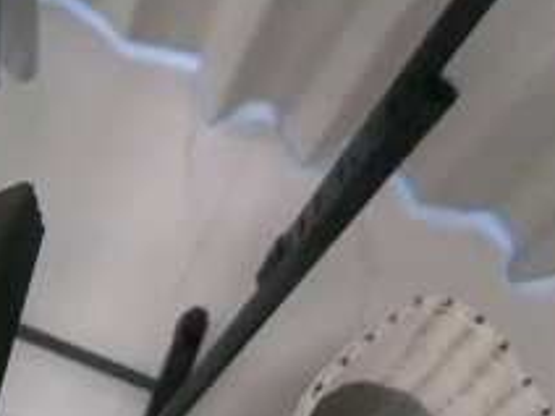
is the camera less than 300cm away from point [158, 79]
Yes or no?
yes
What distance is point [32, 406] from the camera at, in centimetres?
Somewhere near 109.0cm.
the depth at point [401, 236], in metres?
Roughly 1.503m from the viewpoint.
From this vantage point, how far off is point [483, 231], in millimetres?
Estimated at 1567mm.
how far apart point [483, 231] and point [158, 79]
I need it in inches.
Close to 25.7in.
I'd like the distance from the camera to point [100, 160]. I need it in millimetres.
Approximately 1341mm.
